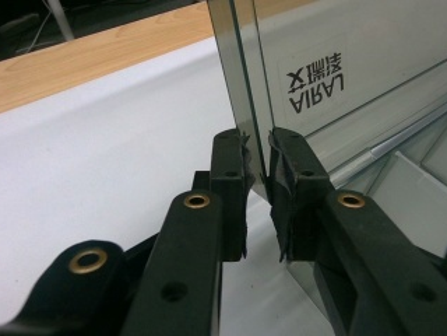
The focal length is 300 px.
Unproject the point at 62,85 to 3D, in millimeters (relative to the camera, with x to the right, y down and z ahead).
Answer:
(-124, -63, 237)

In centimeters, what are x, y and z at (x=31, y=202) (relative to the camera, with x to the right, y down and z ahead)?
(-9.3, 1.7, 14.9)

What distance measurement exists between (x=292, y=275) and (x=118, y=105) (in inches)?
5.61

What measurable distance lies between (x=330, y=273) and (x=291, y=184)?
0.085 ft

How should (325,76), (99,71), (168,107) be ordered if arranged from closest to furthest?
(325,76)
(168,107)
(99,71)

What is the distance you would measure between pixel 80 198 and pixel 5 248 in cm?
3.6

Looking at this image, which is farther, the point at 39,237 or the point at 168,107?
the point at 168,107

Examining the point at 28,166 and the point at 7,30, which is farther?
the point at 7,30

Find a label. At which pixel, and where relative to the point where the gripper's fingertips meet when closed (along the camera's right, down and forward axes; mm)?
(317,85), offset (21, -33, 2)

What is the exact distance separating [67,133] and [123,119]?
0.03 m

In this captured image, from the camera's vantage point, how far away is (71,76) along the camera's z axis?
0.804 ft

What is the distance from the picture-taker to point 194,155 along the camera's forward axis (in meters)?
0.17

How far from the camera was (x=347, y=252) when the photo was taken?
6.4cm

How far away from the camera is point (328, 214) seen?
0.07m

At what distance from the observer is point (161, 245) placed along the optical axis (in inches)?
2.46

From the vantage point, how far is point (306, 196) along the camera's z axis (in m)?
0.08

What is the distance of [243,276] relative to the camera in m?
0.12

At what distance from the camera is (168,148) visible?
0.555 feet
